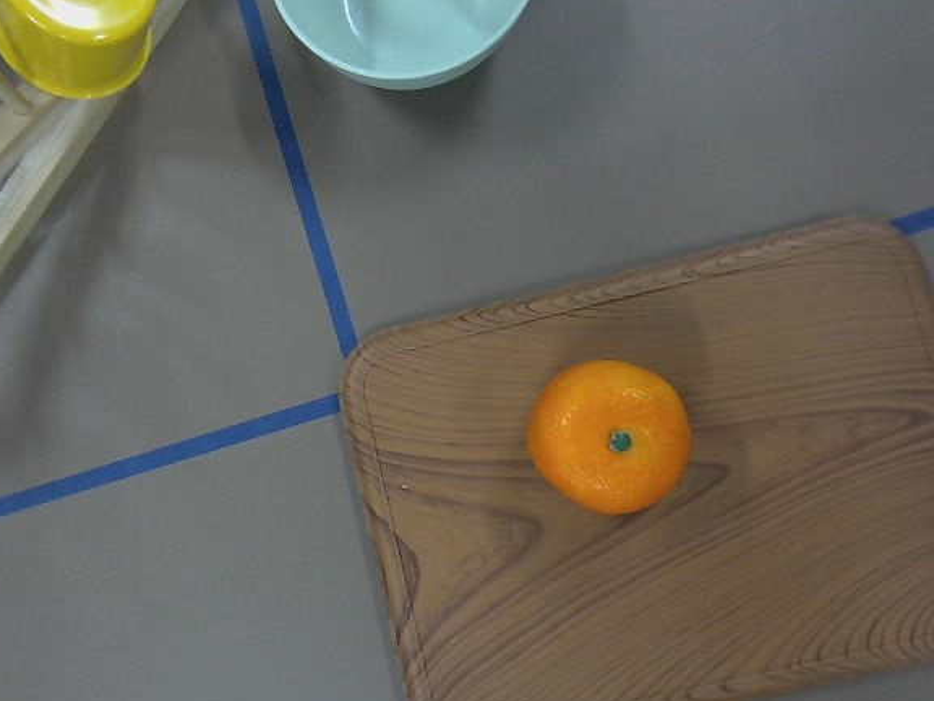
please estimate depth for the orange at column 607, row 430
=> I'd say 12.9 inches.
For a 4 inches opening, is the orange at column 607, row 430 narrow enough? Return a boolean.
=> true
